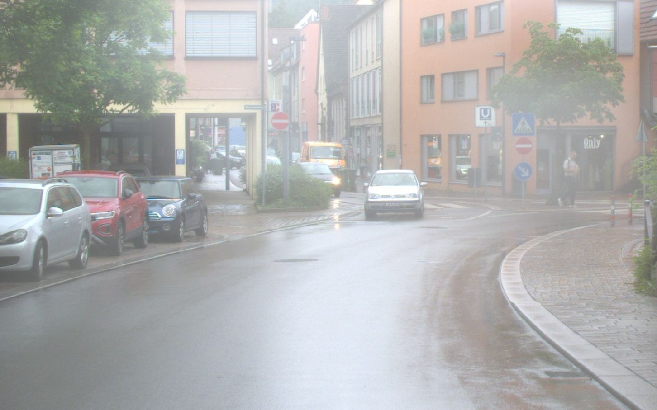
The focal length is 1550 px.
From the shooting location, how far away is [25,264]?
22.3 m

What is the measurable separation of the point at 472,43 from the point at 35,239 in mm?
50697

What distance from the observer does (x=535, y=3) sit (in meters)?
65.4

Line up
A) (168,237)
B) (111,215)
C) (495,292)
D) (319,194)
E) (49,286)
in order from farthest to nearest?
1. (495,292)
2. (319,194)
3. (168,237)
4. (111,215)
5. (49,286)

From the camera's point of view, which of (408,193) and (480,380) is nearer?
(480,380)

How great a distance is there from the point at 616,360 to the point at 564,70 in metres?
41.4

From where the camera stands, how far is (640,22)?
2620 inches

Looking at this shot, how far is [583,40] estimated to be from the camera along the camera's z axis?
5323 cm

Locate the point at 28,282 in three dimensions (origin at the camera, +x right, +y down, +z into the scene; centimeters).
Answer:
(-435, 112, 2257)

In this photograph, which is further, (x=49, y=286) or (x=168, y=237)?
(x=168, y=237)

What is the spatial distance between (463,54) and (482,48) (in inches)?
98.1

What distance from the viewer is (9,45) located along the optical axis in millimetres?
19577

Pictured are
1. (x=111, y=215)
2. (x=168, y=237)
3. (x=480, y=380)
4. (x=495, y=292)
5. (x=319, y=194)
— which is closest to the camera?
(x=480, y=380)

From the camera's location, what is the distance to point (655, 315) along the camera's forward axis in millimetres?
16169

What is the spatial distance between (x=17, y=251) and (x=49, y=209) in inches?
57.0

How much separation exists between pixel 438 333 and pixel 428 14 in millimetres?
62903

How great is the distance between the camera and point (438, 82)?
76.1 metres

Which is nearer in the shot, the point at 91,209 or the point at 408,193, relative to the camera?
the point at 91,209

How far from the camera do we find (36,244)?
2246cm

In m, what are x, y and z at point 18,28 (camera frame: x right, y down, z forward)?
(-4.50, -2.56, 22.61)

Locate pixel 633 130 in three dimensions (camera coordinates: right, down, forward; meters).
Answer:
(13.21, -3.20, 66.91)

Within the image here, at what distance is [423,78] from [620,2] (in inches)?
554

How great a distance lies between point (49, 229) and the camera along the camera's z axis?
74.5 ft
